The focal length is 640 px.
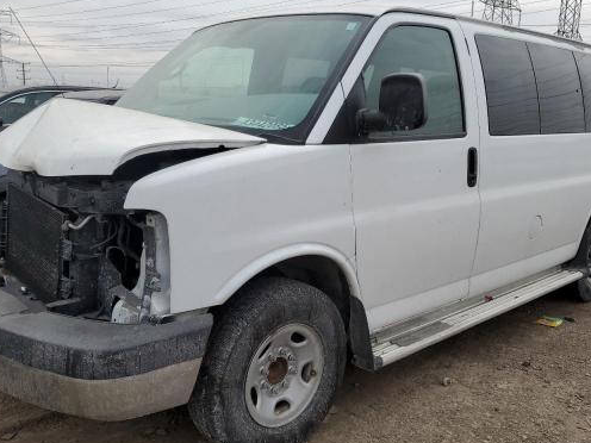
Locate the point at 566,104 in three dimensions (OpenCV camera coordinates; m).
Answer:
(2.03, -0.88, 4.83)

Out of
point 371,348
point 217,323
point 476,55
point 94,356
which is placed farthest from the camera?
point 476,55

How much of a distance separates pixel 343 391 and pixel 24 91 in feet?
21.0

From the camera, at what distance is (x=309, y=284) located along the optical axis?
10.7ft

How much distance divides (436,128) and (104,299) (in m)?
2.01

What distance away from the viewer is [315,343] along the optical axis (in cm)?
308

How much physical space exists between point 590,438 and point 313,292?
1.72m

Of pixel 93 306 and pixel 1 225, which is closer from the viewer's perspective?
pixel 93 306

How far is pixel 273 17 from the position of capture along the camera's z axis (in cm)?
371

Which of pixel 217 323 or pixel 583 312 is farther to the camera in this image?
pixel 583 312

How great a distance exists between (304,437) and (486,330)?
244cm

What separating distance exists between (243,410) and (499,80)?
2.65 metres

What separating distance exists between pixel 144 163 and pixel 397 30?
63.7 inches

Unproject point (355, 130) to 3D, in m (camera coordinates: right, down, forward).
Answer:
(0.29, -0.44, 3.07)

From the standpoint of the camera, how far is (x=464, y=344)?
4.68 m

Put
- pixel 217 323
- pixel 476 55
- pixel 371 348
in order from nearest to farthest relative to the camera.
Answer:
pixel 217 323, pixel 371 348, pixel 476 55

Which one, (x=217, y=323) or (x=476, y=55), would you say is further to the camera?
(x=476, y=55)

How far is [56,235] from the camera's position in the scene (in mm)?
2773

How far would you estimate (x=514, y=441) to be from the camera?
333 cm

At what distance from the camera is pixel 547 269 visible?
513 centimetres

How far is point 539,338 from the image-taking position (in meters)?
4.90

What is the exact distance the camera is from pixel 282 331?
290 cm

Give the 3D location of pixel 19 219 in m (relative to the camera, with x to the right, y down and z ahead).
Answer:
(-1.39, -0.01, 3.20)
